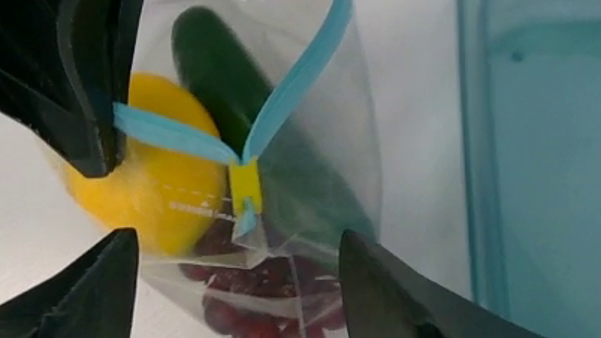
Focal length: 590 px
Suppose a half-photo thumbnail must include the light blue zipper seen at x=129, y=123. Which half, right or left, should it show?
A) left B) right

A)

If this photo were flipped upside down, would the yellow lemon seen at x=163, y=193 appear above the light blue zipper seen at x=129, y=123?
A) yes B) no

A)

